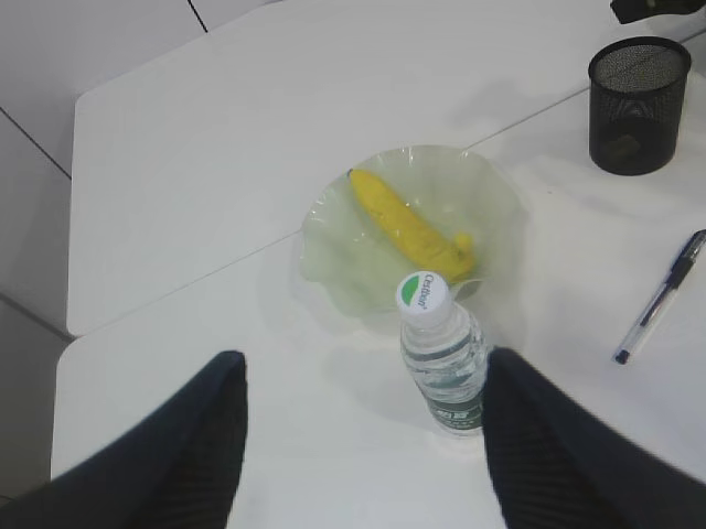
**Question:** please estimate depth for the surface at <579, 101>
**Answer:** I'd estimate 63.2 cm.

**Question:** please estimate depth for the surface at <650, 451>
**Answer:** I'd estimate 39.5 cm.

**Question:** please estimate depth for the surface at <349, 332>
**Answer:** I'd estimate 53.7 cm.

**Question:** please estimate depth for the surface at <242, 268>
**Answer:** I'd estimate 63.8 cm.

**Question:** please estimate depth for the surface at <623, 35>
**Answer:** I'd estimate 67.7 cm.

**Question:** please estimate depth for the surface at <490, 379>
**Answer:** I'd estimate 11.2 cm.

